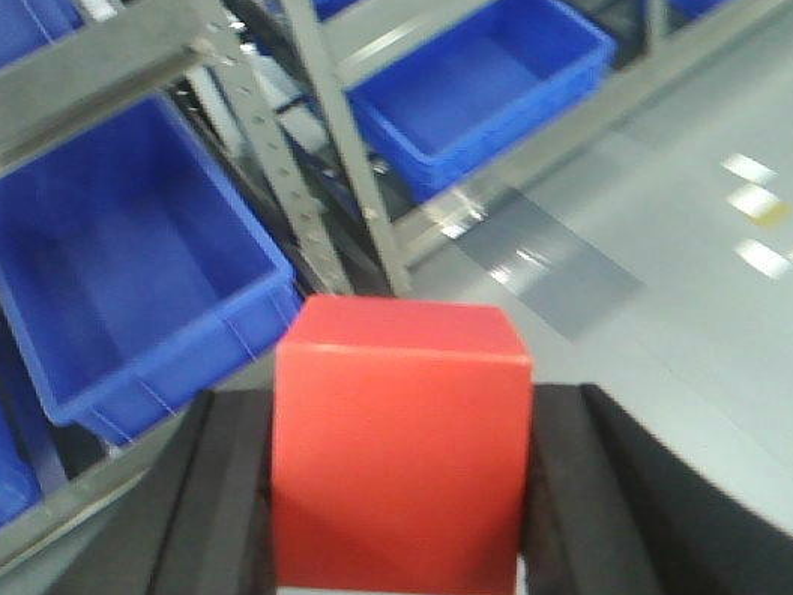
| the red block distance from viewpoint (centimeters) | 9.9 |
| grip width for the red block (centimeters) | 3.4 |
